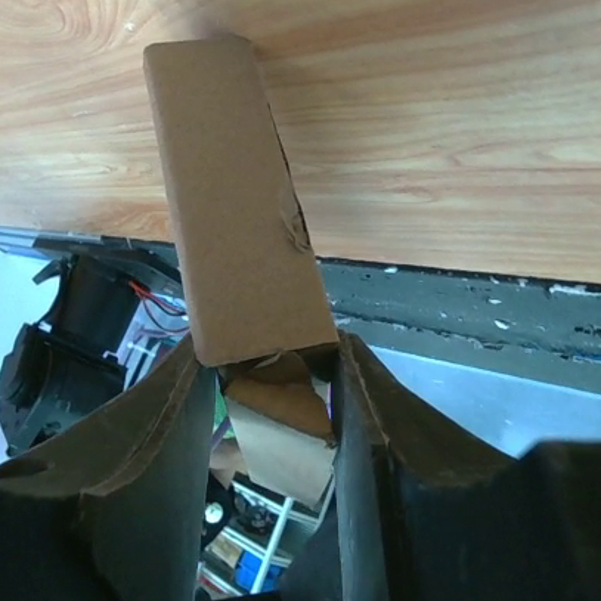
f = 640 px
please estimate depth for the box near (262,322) Roughly 12.7 centimeters.
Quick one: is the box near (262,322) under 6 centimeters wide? yep
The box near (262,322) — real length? I make the box near (262,322) about 11.4 centimeters.
